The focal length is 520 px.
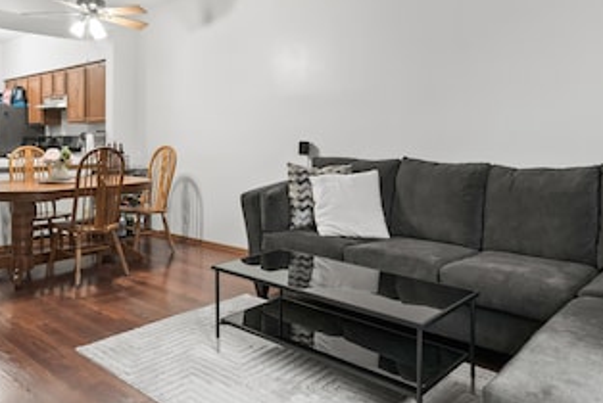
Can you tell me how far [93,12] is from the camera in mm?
3780

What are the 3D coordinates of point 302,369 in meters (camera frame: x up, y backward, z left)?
(-0.74, -2.40, 0.01)

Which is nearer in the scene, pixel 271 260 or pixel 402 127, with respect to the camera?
pixel 271 260

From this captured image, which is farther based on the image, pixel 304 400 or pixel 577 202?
pixel 577 202

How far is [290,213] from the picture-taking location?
3529 millimetres

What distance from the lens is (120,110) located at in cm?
549

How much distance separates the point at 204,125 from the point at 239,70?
68 centimetres

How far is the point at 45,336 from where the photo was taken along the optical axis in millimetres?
2637

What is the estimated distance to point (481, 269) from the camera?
2.60 meters

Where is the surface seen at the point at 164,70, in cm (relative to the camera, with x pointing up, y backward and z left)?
(139, -529, 147)

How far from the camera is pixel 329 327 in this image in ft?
8.02

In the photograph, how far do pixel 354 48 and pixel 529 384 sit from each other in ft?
9.81

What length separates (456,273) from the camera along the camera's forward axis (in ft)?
8.69

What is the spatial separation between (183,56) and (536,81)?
10.7ft

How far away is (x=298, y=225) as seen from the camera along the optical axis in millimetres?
3491

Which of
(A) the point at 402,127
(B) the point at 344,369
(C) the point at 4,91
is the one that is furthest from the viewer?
(C) the point at 4,91

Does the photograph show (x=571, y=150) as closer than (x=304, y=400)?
No

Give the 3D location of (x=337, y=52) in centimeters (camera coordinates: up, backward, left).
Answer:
(116, -403, -25)

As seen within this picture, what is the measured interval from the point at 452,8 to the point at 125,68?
3.53 m

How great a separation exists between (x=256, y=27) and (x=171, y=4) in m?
1.23

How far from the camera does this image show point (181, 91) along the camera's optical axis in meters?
5.14

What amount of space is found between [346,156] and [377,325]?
1.82 metres

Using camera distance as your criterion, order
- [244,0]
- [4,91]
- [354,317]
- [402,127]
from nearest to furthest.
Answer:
[354,317] → [402,127] → [244,0] → [4,91]
